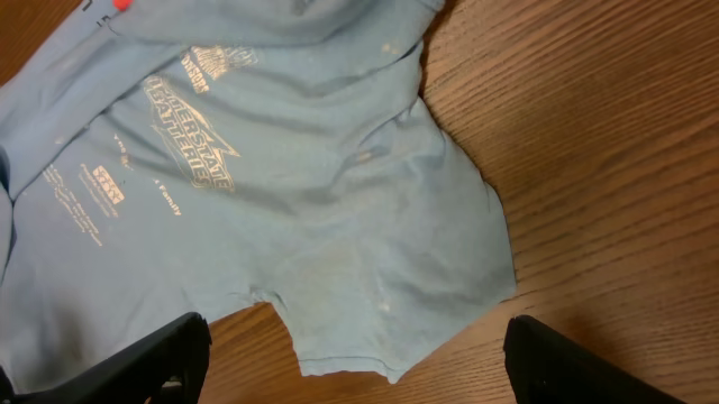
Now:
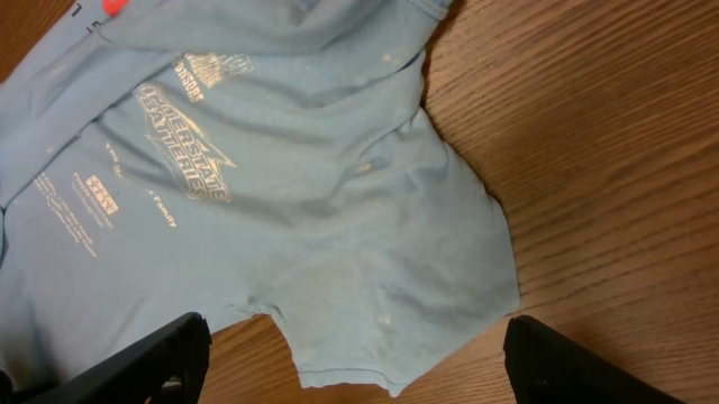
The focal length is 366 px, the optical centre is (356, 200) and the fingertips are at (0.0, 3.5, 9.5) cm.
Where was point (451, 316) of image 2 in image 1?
[448, 302]
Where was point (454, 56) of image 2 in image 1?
[451, 47]
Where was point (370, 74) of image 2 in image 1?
[370, 64]
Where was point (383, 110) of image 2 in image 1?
[382, 99]
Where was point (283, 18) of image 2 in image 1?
[286, 8]
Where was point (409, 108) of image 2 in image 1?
[408, 97]
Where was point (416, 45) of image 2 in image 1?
[414, 35]
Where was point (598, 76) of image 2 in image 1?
[590, 66]
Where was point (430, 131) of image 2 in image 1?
[428, 120]
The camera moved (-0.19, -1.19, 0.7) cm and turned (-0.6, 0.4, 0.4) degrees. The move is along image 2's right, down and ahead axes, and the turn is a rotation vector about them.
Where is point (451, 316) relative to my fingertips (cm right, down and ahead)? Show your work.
In image 1: (448, 302)
Lens distortion: small
Corrected for the turn = (448, 302) rotated by (0.6, -0.4, -0.4) degrees = (446, 297)
Shift in y = 297 - 316 = -19 px
Pixels from centre = 297 - 200 = 97 px
Depth = (focal length * move down - pixels from centre * move ahead) / shift = (366 * (-1.19) - 97 * 0.7) / (-19) = (-435.54 - 67.9) / (-19) = -503.44 / (-19) = 26.5 cm
Right of the camera = (x - centre x) * depth / focal length = (451 - 356) * 26.5 / 366 = 6.9 cm
Down from the camera = (y - centre y) * depth / focal length = (316 - 200) * 26.5 / 366 = 8.4 cm
Offset = (right, down, depth) - fingertips = (6.9, 8.4, 26.5) - (0.0, 3.5, 9.5) = (6.9, 4.9, 17.0) cm
Between the fingers? no
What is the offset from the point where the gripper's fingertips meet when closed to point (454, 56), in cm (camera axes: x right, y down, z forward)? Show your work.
In image 1: (451, 47)
Lens distortion: small
Corrected for the turn = (451, 47) rotated by (0.6, -0.4, -0.4) degrees = (448, 42)
Shift in y = 42 - 56 = -14 px
Pixels from centre = 42 - 200 = -158 px
Depth = (focal length * move down - pixels from centre * move ahead) / shift = (366 * (-1.19) - (-158) * 0.7) / (-14) = (-435.54 - (-110.6)) / (-14) = -324.94 / (-14) = 23.2 cm
Right of the camera = (x - centre x) * depth / focal length = (454 - 356) * 23.2 / 366 = 6.2 cm
Down from the camera = (y - centre y) * depth / focal length = (56 - 200) * 23.2 / 366 = -9.1 cm
Offset = (right, down, depth) - fingertips = (6.2, -9.1, 23.2) - (0.0, 3.5, 9.5) = (6.2, -12.6, 13.7) cm
Between the fingers? no
